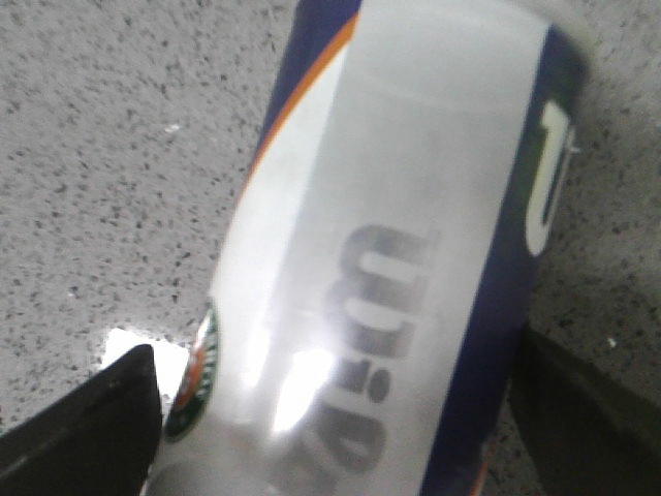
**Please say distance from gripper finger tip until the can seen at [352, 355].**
2.8 centimeters

